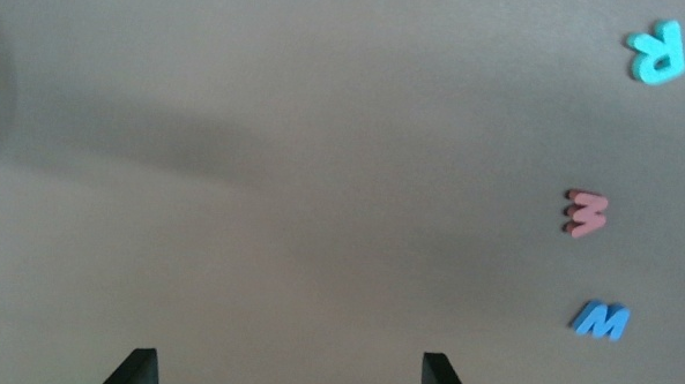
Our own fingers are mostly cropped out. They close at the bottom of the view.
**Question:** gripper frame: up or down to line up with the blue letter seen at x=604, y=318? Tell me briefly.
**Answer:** Go down.

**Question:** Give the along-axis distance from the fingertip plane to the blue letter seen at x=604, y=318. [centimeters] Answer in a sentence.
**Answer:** Along the tool axis, the blue letter seen at x=604, y=318 sits beyond the tool tip by 19.2 centimeters.

